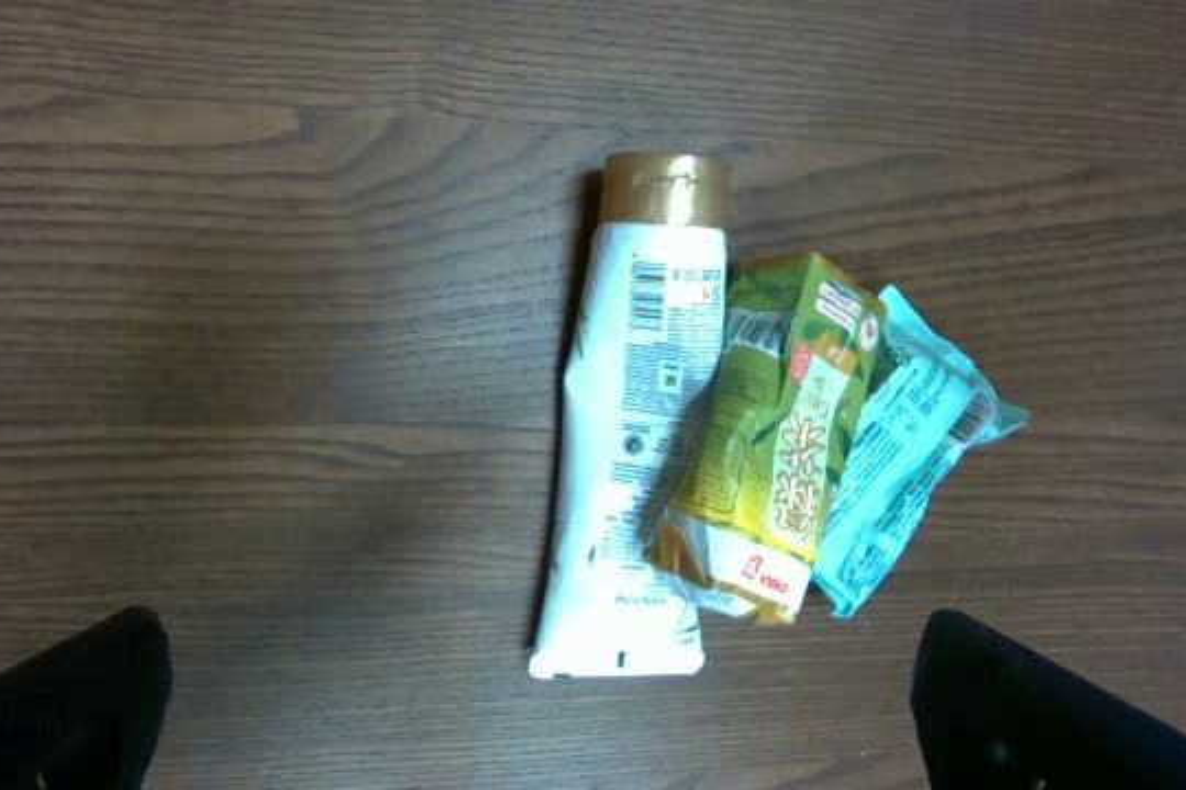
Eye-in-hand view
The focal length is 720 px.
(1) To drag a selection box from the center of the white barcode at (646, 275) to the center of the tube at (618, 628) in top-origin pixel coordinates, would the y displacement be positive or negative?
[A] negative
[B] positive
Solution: B
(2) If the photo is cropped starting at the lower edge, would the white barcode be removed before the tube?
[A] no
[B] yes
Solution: A
